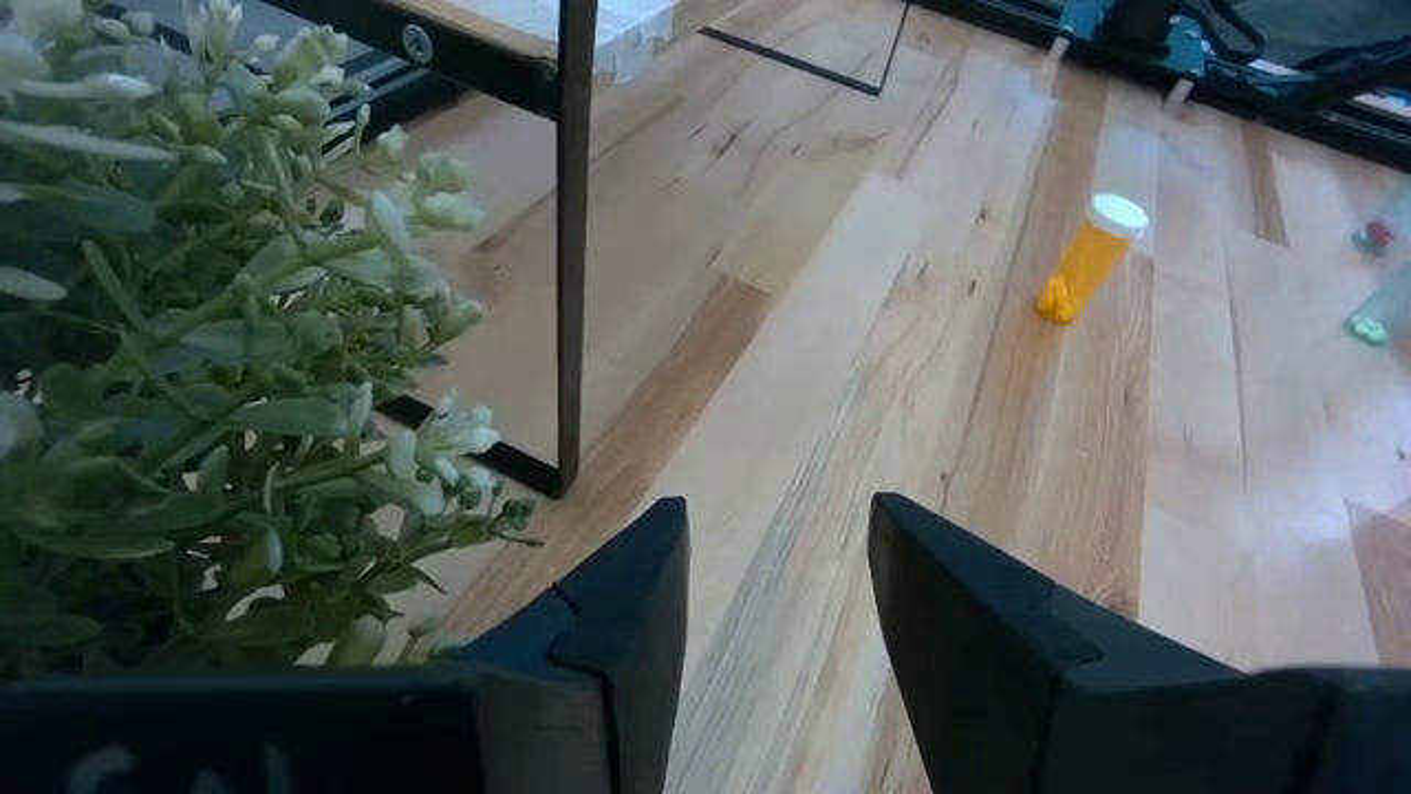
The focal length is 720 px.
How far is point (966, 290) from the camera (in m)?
0.369
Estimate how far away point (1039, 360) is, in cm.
34.2
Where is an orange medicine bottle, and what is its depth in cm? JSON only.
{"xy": [1114, 223], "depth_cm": 32.0}
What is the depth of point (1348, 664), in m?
0.256
